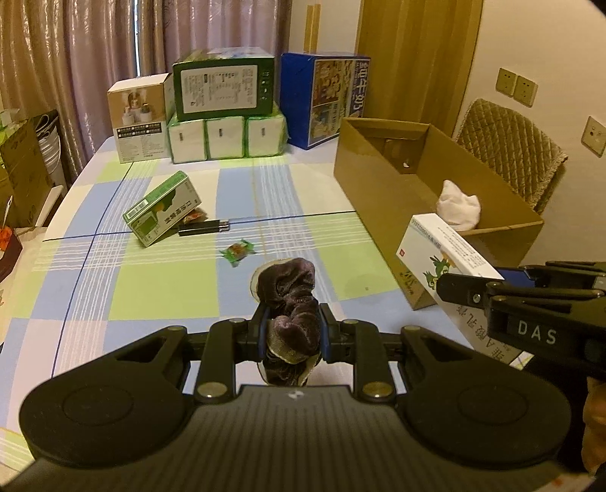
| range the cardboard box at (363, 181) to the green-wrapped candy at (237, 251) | 223 mm |
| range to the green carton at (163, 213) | 386 mm |
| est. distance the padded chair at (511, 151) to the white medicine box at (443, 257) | 824 mm |
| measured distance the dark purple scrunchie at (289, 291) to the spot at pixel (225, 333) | 58 mm |
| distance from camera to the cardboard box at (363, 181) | 436 mm |
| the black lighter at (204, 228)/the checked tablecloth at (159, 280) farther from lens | the black lighter |
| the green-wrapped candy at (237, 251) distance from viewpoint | 381 mm |
